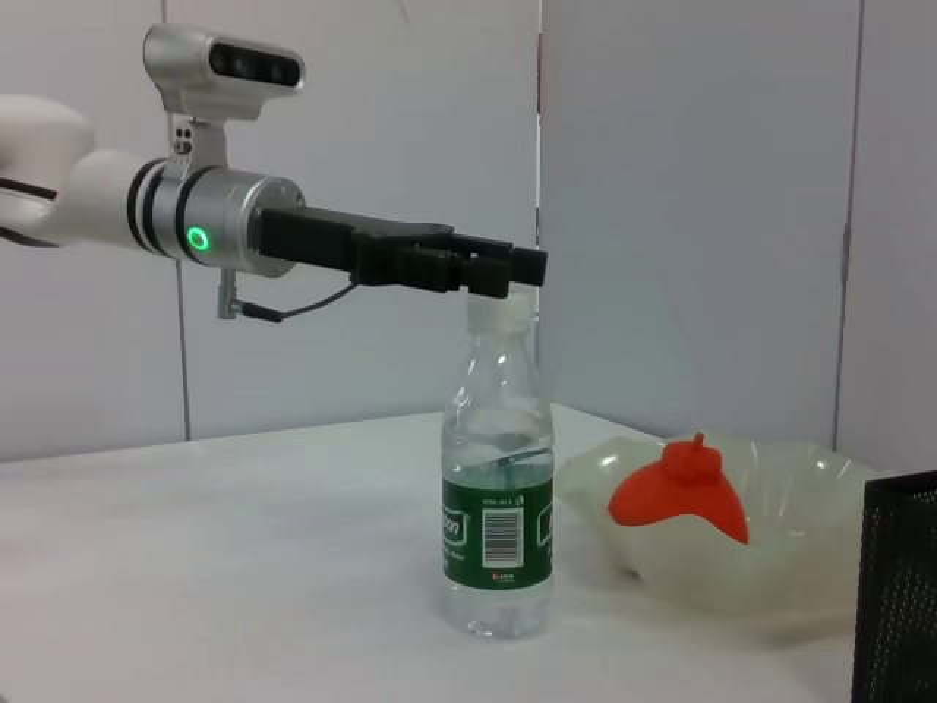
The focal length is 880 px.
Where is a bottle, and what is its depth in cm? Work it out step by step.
Location: (499, 462)
Edge pixels: (498, 300), (498, 636)
Size in the image = 636 - 300 = 336 px
Actual size: about 17.6 cm
Distance from the camera = focal length * actual size / size in the image = 880 * 17.6 / 336 = 46.1 cm
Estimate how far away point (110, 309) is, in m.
0.843
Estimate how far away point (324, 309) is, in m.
0.937
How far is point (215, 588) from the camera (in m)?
0.539
